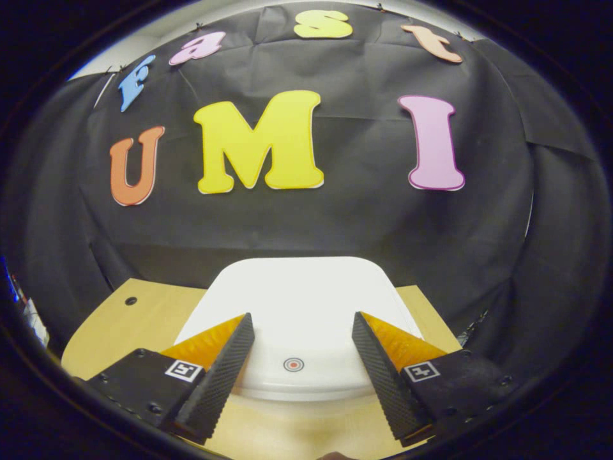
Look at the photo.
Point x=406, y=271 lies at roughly 53 cm from the camera.
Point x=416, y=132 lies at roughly 38 cm from the camera.
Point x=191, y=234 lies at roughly 53 cm from the camera.
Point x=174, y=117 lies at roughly 42 cm from the camera.
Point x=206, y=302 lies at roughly 18 cm from the camera.
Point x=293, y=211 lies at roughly 50 cm from the camera.
